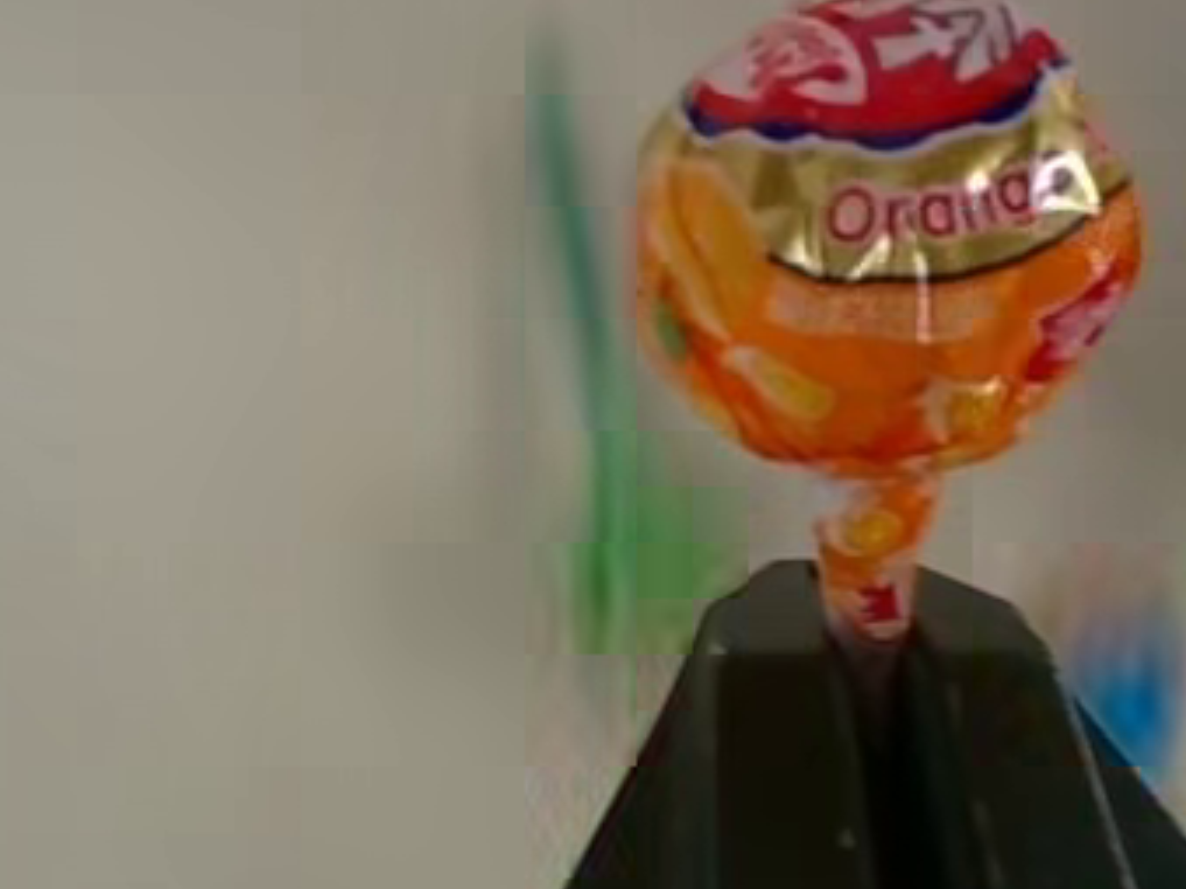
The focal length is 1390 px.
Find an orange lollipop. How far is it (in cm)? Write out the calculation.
Location: (883, 225)
Opposite edges: (703, 408), (1090, 119)
Size in the image = √((1090 - 703)² + (408 - 119)²) = 483 px
Real size ≈ 2.9 cm
Depth = focal length × real size / size in the image = 1390 × 2.9 / 483 = 8.3 cm
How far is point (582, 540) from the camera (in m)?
0.17
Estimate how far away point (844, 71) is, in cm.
8.1
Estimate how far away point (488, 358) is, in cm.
17.2
